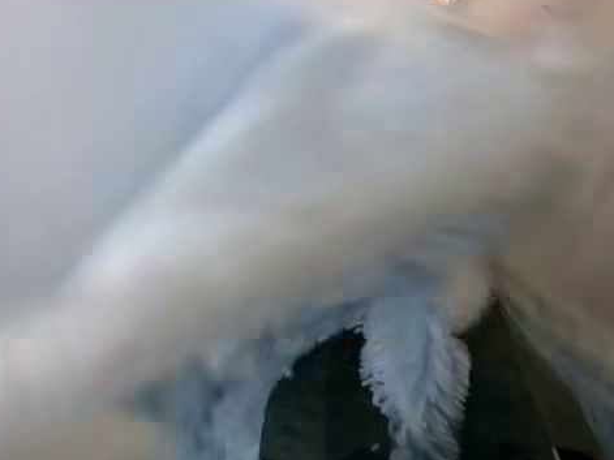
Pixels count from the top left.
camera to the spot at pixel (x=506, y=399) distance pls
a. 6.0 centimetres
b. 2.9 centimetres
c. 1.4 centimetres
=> a
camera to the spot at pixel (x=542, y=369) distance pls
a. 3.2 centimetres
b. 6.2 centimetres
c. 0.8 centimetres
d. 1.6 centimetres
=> b
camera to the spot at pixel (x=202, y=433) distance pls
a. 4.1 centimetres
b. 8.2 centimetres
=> b
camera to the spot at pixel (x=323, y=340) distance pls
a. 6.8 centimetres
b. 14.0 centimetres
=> a
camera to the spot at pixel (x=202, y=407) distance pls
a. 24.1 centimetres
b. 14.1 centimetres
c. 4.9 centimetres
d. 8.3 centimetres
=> d
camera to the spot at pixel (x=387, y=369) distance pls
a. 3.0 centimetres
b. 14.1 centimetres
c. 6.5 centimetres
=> c
